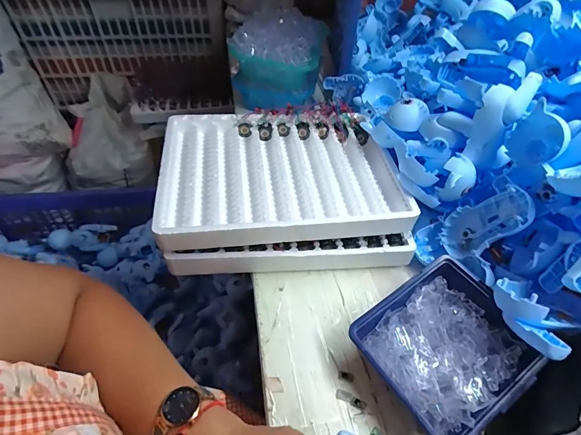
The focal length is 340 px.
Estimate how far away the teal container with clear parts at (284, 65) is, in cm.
74.9
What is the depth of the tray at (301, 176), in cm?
50.9
